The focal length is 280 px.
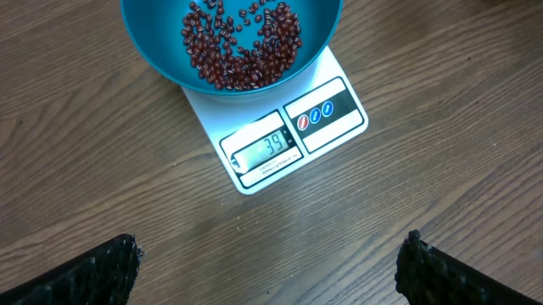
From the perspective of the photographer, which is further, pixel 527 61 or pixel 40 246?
pixel 527 61

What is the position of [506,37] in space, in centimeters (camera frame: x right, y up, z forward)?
(26.5, 13.2, 31.0)

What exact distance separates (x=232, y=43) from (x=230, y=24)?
20 millimetres

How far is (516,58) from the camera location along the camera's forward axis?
0.308 metres

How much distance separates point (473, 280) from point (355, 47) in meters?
0.288

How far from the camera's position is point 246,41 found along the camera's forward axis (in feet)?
0.865

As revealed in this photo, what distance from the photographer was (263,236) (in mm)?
283

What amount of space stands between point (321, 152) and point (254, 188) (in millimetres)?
76

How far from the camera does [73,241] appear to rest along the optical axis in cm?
28.1

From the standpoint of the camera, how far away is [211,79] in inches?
10.01

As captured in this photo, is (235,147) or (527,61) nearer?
(235,147)

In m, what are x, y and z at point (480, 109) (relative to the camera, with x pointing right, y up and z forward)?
(0.228, 0.048, 0.300)

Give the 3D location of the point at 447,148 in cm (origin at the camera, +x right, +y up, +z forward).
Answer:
(18.8, 0.5, 29.5)

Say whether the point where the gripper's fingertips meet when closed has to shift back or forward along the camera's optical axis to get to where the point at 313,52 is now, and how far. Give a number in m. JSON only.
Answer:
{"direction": "forward", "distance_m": 0.132}

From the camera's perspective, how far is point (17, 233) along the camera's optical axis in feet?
0.924

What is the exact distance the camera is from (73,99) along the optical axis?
0.979ft

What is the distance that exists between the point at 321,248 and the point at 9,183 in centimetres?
33.3

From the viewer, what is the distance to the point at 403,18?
0.312 metres

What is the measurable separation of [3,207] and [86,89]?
0.149 metres

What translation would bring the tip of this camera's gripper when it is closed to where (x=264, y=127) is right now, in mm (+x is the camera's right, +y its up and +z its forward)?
(-8, 59, 180)

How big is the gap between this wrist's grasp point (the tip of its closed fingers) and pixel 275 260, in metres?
0.200

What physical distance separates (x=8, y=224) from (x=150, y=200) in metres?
0.149

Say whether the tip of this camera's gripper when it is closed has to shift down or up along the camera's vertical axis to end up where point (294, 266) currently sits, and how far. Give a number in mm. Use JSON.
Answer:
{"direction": "down", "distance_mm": 82}

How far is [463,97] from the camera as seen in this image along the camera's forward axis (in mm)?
302

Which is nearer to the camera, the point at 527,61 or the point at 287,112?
the point at 287,112
